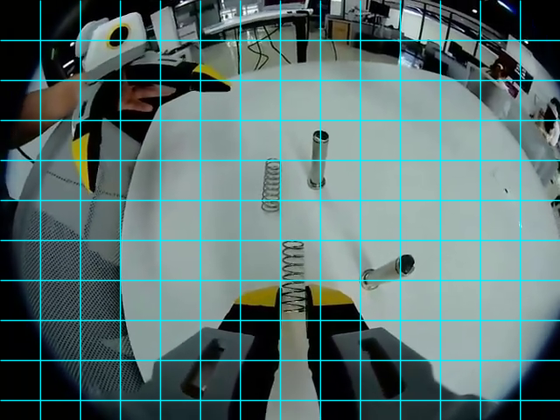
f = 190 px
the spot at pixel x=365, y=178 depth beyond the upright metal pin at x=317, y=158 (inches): 1.2
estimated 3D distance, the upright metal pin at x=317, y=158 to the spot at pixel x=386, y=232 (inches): 3.4
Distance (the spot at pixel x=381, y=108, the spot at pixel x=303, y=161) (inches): 7.1
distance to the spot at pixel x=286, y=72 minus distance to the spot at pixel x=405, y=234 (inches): 7.4
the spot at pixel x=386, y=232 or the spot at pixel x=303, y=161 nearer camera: spot at pixel x=386, y=232
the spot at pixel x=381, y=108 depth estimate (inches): 9.3
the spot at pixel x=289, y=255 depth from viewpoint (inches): 5.5
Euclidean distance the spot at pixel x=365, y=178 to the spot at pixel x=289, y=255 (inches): 4.1
